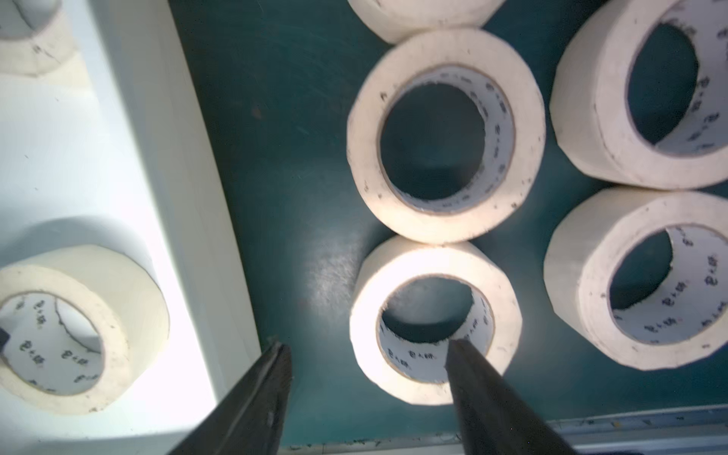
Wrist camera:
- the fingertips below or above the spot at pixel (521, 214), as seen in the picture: below
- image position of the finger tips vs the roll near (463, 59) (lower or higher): lower
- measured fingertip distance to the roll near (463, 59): 154 mm
